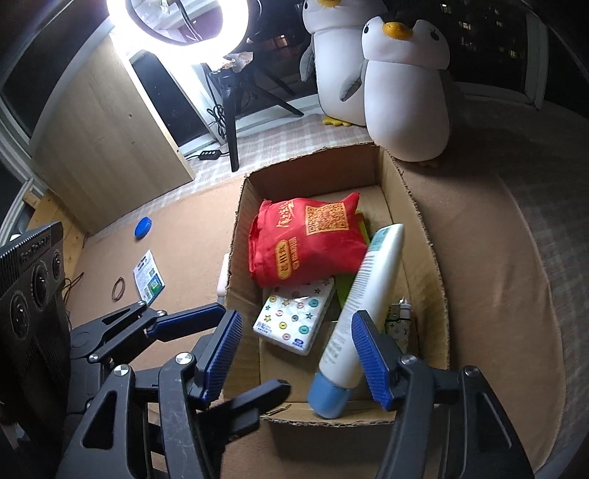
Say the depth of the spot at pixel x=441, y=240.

215 mm

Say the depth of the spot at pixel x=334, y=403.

134 mm

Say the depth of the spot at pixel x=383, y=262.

146 mm

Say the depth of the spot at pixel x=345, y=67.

240 mm

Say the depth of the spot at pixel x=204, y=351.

81 mm

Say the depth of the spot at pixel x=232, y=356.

95 mm

